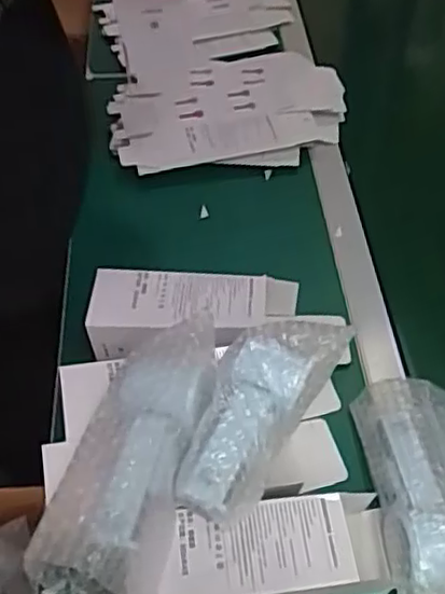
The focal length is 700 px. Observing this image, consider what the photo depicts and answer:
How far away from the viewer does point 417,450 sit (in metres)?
0.56

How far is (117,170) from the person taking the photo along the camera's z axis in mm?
898

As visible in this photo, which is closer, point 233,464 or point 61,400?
point 233,464

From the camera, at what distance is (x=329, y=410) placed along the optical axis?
0.64 m

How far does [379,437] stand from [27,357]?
541mm

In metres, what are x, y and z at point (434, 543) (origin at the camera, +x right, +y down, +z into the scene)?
(0.156, 0.182, 0.496)

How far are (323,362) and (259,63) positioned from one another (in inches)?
24.35

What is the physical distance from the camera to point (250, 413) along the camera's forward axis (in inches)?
19.73

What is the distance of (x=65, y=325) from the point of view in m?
0.86

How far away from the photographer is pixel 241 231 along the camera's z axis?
85.0 cm

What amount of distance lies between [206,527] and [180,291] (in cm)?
23.5

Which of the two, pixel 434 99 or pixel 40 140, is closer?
pixel 40 140

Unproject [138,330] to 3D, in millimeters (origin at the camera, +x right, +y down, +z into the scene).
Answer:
(-75, 31, 648)

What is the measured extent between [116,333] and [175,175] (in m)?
0.30

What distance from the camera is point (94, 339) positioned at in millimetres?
657

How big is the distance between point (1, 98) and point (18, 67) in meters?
0.04

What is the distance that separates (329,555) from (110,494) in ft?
0.55

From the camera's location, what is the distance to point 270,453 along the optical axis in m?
0.52

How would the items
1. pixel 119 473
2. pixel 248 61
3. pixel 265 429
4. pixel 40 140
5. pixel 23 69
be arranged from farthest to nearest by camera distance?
pixel 248 61, pixel 40 140, pixel 23 69, pixel 265 429, pixel 119 473

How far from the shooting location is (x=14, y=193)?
2.384ft

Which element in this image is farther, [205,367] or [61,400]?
[61,400]

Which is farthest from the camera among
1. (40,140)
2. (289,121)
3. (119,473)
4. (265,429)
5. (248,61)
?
(248,61)

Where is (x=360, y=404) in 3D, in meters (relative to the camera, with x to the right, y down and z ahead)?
(0.128, 0.100, 0.638)
